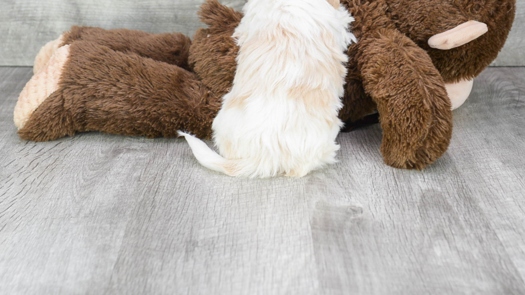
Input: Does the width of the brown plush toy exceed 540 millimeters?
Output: Nope.
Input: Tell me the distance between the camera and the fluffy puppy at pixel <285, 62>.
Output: 681 millimeters.
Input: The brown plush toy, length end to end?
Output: 528 millimeters.
